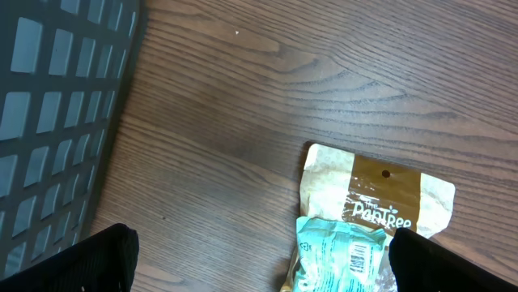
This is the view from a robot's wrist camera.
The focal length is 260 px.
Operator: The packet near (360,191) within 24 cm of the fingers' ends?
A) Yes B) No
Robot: A
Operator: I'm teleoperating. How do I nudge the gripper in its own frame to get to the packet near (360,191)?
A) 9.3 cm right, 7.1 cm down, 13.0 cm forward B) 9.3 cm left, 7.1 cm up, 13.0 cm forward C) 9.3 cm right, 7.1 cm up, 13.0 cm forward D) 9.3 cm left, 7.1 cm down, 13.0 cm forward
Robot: A
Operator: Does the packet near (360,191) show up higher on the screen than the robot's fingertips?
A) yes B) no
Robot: A
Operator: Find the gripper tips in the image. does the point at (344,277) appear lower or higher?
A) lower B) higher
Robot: A
